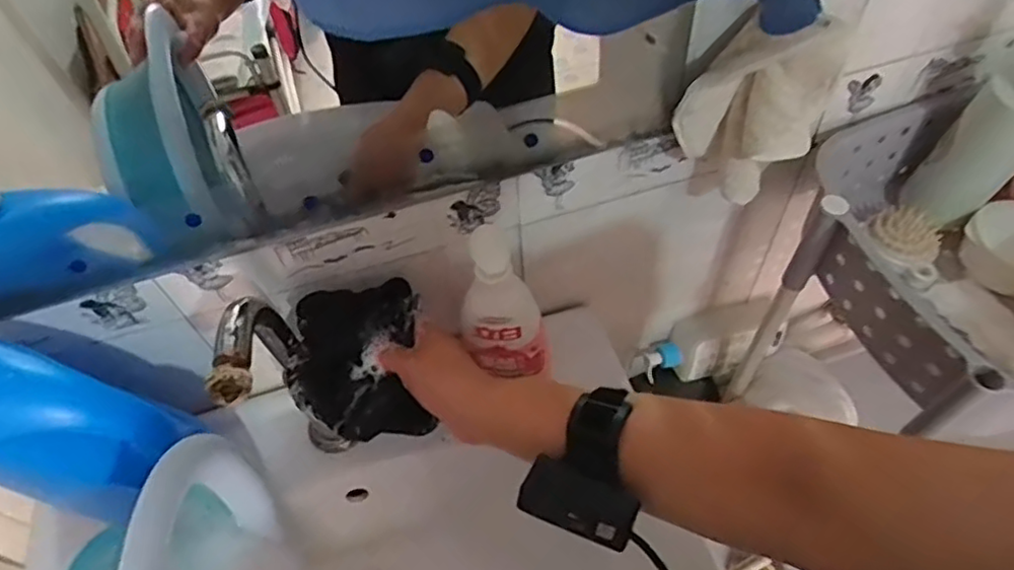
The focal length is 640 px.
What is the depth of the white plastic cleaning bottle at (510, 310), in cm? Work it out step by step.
Opposite edges: (481, 224), (513, 377)
Real span ≈ 13.1 cm
Apparent span = √((513 - 481)² + (377 - 224)²) = 156 px
Depth = focal length × real span / apparent span = 640 × 13.1 / 156 = 53.7 cm
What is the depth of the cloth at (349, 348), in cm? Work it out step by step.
Opposite edges: (365, 288), (365, 441)
Real span ≈ 12.4 cm
Apparent span = 441 - 288 = 153 px
Depth = focal length × real span / apparent span = 640 × 12.4 / 153 = 51.9 cm
